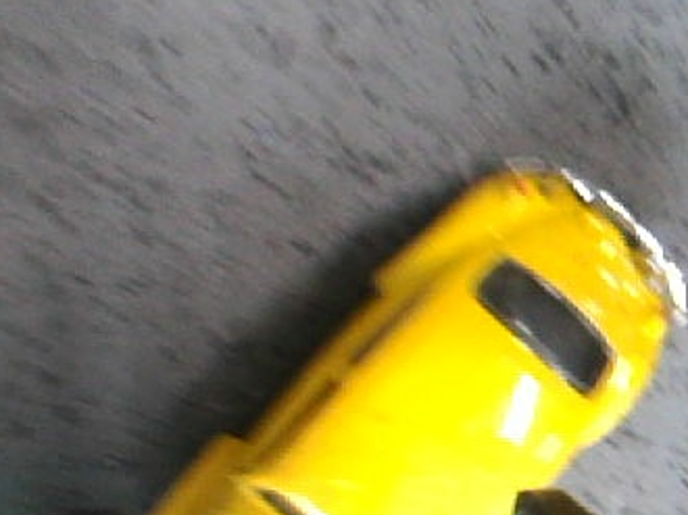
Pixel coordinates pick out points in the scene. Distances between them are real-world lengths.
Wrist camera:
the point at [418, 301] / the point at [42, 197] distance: 0.08 metres.
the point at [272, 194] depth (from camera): 0.21 metres.
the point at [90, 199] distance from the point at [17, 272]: 0.02 metres.
